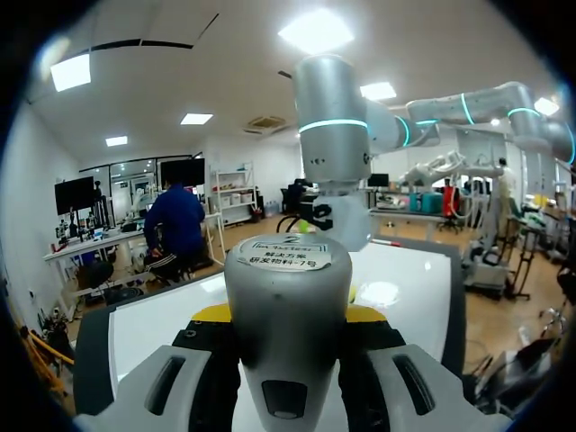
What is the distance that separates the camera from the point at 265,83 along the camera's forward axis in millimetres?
2314

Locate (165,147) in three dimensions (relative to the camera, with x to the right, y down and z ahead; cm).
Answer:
(-386.4, -229.3, 449.0)

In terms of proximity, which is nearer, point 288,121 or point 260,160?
point 288,121

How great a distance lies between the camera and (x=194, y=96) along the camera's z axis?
2315mm

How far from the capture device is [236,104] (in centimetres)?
296.2

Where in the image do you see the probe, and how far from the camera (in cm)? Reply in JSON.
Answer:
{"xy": [285, 297], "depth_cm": 6.5}

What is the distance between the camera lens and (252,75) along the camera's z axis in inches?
80.15

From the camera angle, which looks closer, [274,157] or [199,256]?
[199,256]

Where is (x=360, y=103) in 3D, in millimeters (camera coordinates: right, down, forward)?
(92, -162, 212)

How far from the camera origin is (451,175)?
1097 mm

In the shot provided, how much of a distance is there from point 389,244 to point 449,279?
33.2 centimetres

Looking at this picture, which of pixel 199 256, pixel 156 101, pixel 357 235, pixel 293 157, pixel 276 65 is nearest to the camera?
pixel 357 235

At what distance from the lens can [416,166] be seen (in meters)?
1.349

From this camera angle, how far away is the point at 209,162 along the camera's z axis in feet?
15.130

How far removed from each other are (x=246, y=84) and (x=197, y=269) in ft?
9.262

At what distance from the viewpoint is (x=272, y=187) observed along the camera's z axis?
5.848 m

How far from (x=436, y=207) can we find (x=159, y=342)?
1.890 metres

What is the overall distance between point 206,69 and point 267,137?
149.49 inches
